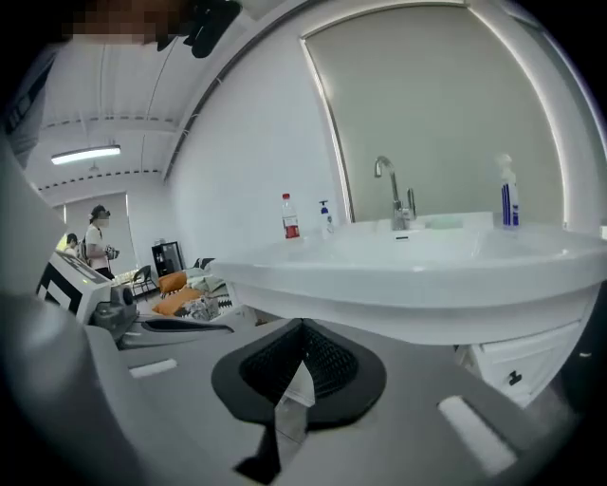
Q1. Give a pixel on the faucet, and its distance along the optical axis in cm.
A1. (399, 218), 45 centimeters

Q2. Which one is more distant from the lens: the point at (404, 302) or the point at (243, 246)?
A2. point at (243, 246)

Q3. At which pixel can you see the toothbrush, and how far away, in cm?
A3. No toothbrush in this image

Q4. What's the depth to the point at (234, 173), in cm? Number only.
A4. 102

